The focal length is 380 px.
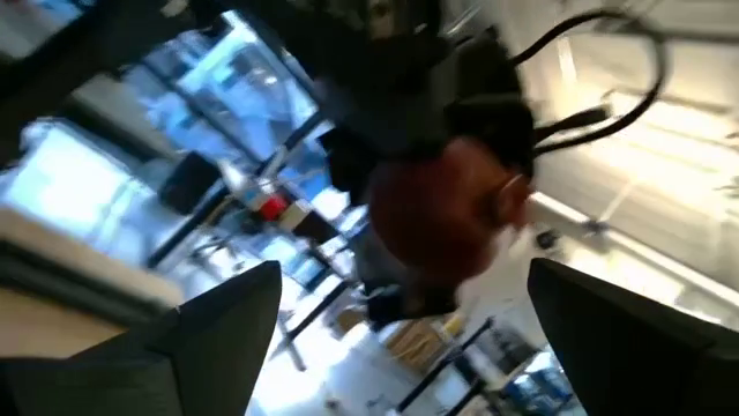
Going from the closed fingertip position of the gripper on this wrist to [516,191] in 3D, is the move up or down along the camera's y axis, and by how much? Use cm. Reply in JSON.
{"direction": "up", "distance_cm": 2.3}

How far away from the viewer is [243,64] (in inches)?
133.26

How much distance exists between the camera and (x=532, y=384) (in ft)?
10.18

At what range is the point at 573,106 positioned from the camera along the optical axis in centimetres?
326.2

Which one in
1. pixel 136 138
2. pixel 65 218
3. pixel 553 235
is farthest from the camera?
pixel 553 235

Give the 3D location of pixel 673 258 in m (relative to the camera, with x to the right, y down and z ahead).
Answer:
(2.658, 0.454, 3.313)

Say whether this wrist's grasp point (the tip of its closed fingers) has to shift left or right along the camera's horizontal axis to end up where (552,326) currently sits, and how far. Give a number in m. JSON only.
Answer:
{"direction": "right", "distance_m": 0.034}

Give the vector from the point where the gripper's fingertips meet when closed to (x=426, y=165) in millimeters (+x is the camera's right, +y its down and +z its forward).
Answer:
(4, -31, 0)

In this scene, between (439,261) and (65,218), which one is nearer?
(439,261)

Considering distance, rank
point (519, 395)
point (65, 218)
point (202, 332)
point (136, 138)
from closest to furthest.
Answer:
point (202, 332) < point (136, 138) < point (65, 218) < point (519, 395)

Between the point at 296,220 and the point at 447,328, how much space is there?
2019 mm

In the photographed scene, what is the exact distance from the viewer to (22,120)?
0.40 m

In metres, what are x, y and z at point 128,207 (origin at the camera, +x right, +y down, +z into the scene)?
(-1.851, -0.001, 2.762)

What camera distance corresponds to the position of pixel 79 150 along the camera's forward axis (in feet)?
9.35

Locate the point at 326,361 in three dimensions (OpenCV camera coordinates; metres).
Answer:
(-0.465, 1.404, 3.410)

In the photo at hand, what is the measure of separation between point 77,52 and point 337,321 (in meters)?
4.08

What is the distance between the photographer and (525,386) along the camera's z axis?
3.11 metres

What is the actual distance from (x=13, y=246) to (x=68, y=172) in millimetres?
2569

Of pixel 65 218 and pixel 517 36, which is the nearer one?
pixel 65 218

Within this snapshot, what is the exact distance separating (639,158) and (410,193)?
12.302 ft

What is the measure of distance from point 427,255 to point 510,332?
3.38 m

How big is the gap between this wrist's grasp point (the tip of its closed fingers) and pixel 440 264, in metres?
0.008

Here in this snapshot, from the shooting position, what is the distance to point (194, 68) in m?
3.24

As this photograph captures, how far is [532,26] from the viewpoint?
114.85 inches

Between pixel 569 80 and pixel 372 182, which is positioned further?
pixel 569 80

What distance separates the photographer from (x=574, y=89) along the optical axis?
3.15m

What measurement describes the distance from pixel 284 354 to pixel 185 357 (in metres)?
3.15
